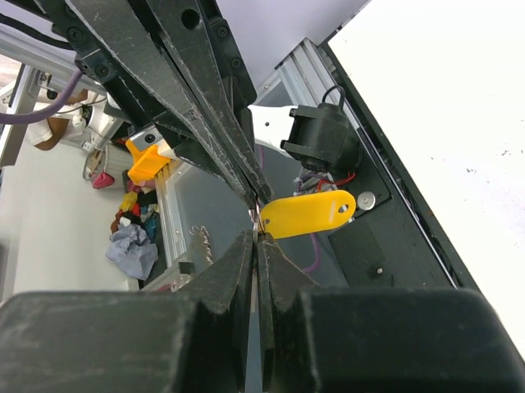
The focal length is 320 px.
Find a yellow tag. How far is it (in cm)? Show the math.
Pixel: (287, 217)
Edges: (305, 194), (311, 232)
Size in pixels = √((311 - 305)² + (232 - 194)²) = 38 px
Physical size ≈ 1.8 cm
Depth = focal length × physical size / size in pixels = 320 × 1.8 / 38 = 15.2 cm
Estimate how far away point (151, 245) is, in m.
2.315
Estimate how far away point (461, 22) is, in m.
0.463
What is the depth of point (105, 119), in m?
1.248
